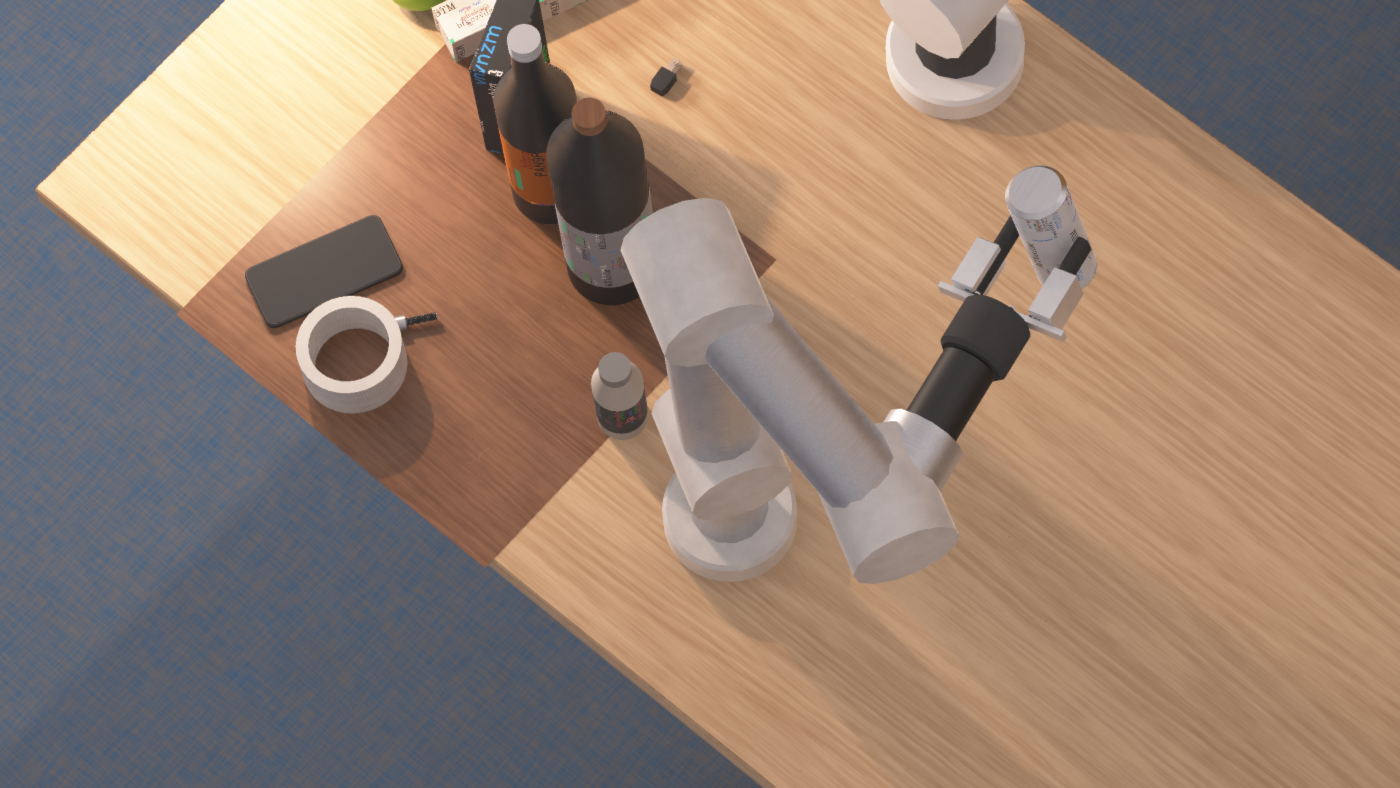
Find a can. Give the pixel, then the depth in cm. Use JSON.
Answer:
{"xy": [1047, 221], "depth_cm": 349.5}

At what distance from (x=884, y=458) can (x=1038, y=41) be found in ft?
2.46

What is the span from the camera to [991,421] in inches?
153.33

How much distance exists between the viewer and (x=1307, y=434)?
3874mm

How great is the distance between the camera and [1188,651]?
12.450ft

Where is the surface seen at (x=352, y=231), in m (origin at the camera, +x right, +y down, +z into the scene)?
(-0.332, -0.155, 3.997)

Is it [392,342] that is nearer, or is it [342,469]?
[392,342]

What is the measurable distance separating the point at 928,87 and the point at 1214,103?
0.94 m

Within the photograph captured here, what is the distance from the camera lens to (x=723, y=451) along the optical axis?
362.4cm

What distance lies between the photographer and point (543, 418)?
3918 millimetres

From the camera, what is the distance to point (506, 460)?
3.90 m

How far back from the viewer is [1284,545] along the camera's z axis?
150.83 inches

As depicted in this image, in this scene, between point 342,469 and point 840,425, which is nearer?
point 840,425

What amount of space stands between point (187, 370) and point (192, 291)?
0.81 m

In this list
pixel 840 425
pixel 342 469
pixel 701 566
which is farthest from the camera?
pixel 342 469

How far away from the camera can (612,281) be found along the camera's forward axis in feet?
12.84

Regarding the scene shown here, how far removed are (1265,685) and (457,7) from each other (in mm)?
1018

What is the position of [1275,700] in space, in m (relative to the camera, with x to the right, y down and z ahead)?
(0.518, 0.276, 3.772)
